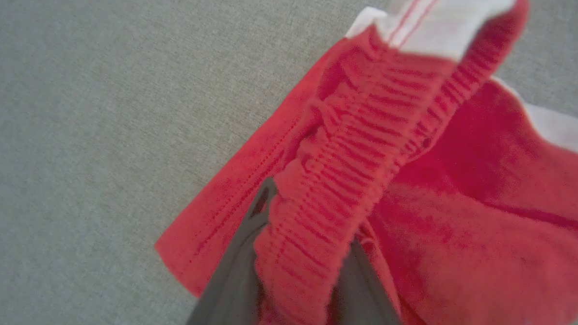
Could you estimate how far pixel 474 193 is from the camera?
116mm

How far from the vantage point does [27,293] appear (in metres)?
0.14

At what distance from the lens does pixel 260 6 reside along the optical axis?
5.74 inches

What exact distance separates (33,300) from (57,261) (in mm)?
33

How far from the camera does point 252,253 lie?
0.07 meters

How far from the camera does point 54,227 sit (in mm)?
139

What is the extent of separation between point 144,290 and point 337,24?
185 millimetres

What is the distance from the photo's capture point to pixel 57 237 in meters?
0.14

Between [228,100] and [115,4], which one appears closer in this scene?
[228,100]

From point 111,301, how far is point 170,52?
0.15 metres

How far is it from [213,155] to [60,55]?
13.5 cm

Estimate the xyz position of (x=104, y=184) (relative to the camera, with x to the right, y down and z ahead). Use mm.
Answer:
(-108, 13, 138)

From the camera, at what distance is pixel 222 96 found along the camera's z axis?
0.450ft

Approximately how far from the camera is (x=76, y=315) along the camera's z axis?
0.435ft

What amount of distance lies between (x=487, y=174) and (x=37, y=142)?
0.26 metres

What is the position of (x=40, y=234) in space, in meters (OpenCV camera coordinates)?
(-0.153, 0.044, 0.140)

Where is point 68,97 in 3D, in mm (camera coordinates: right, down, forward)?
(-142, -42, 149)

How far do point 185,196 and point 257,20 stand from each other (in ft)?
0.37

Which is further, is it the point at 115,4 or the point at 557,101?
the point at 115,4

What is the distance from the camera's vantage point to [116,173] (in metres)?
0.14
